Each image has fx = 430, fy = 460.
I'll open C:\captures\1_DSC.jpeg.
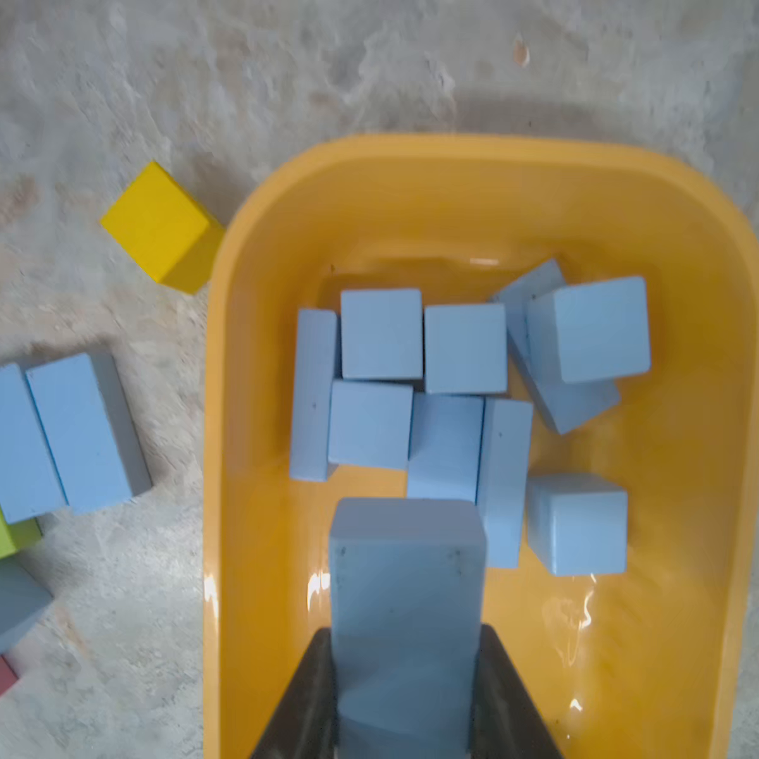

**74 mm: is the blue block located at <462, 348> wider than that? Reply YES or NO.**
NO.

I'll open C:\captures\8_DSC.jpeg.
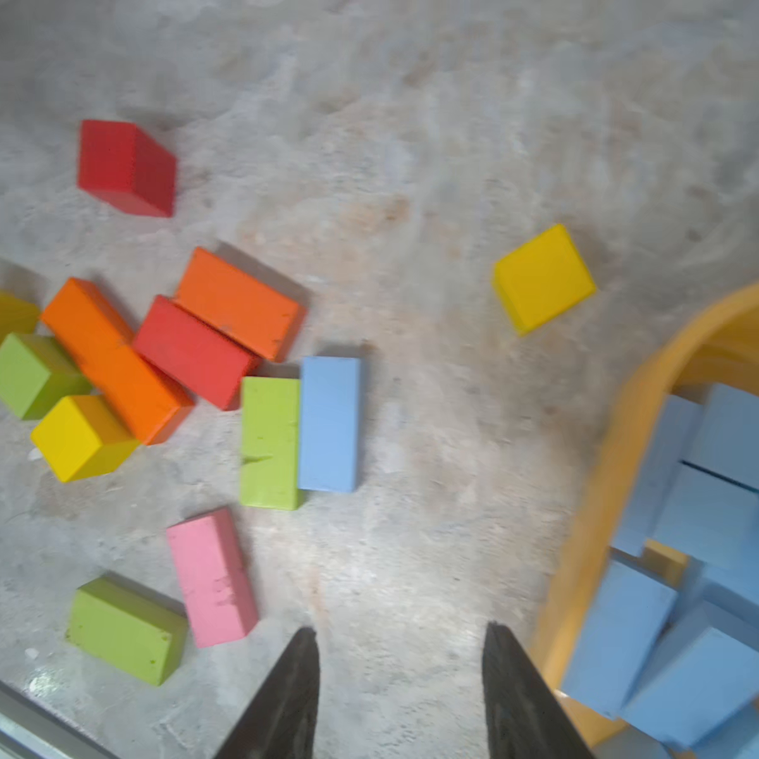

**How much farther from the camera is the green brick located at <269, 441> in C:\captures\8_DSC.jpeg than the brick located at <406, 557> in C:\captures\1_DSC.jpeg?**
135 mm.

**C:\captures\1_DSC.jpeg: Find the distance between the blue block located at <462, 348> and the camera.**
Around 156 mm.

